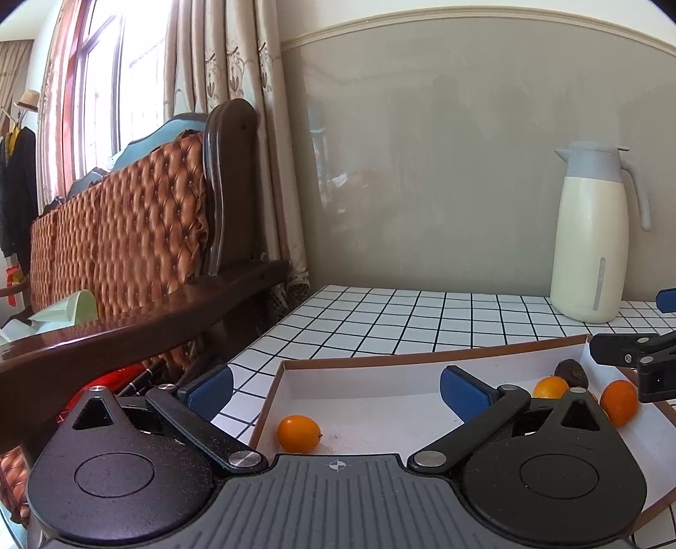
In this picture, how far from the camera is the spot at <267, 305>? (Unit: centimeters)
about 63 centimeters
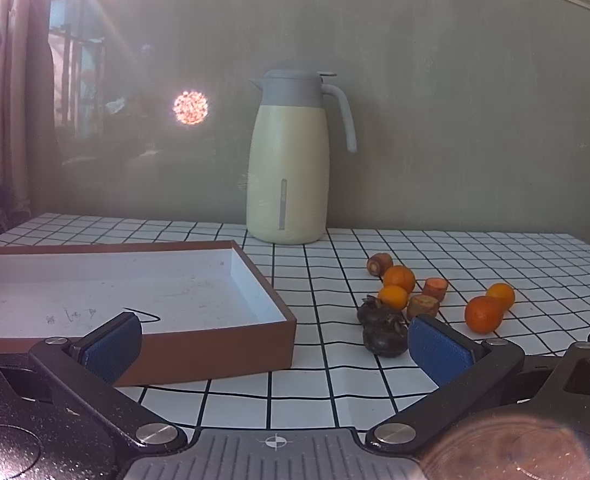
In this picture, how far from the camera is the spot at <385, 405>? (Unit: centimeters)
about 29 centimeters
